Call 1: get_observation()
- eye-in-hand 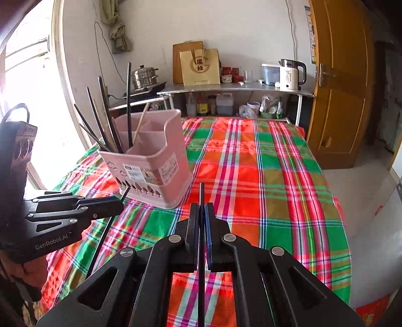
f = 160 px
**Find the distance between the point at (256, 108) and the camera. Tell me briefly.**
Somewhere near 1284mm.

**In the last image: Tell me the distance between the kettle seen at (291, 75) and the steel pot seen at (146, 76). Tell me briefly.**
roughly 1192mm

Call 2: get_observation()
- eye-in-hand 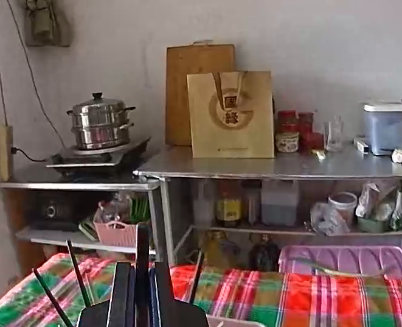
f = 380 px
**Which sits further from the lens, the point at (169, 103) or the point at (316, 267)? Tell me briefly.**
It would be the point at (169, 103).

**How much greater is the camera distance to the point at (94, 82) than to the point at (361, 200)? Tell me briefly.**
Looks like 289mm.

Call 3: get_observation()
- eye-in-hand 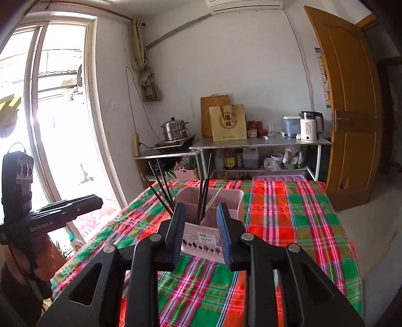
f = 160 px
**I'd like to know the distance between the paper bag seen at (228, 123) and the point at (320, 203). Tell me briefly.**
Roughly 1066mm in a straight line.

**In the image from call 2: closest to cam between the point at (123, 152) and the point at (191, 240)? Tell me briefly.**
The point at (123, 152) is in front.

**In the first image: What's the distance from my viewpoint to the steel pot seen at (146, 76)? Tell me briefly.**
1156mm.

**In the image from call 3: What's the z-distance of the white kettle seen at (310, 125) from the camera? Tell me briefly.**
905mm, roughly.

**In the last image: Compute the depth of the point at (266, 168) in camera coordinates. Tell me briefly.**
1440mm or so.

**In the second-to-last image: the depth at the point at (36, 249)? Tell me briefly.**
1645mm from the camera.

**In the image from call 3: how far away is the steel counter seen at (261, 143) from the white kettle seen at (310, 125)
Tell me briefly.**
They're about 432mm apart.

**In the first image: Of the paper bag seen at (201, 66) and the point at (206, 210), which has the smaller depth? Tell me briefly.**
The point at (206, 210) is closest.

